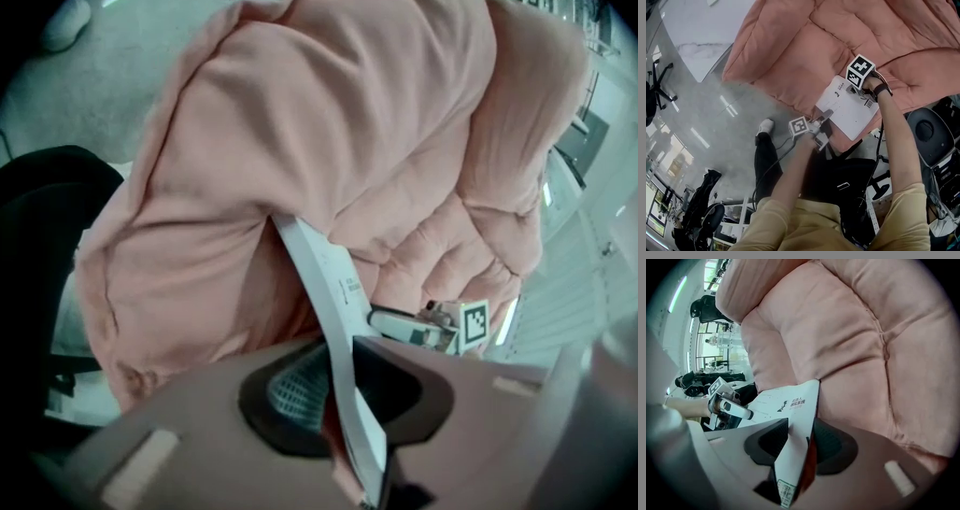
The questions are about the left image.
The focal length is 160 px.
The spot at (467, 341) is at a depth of 6.0 inches.
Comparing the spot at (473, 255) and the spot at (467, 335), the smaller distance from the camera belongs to the spot at (467, 335).
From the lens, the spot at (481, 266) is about 13.4 inches away.
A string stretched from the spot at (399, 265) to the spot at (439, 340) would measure 7.9 inches.
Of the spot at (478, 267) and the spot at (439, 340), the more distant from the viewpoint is the spot at (478, 267).
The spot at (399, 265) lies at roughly 13.4 inches from the camera.
